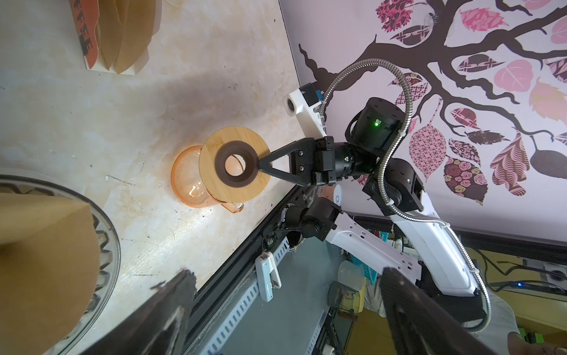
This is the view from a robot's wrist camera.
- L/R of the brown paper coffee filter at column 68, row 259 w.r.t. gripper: Left
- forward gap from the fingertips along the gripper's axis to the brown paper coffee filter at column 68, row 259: 2.7 cm
